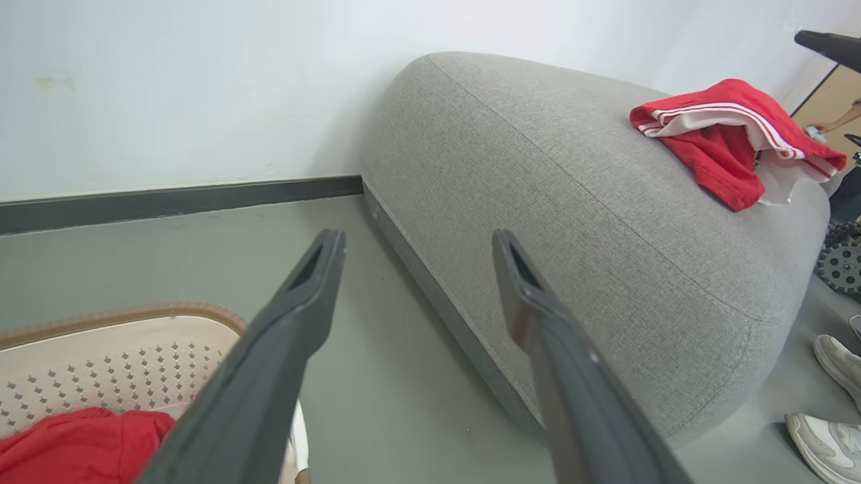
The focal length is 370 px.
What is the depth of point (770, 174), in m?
0.384
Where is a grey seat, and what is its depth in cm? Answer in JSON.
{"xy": [506, 148], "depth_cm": 39.7}
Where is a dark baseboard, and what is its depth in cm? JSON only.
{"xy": [27, 220], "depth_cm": 43.0}
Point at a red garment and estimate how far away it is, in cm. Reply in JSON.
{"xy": [722, 124], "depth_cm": 39.4}
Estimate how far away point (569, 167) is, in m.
0.368
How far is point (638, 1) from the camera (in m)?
0.743
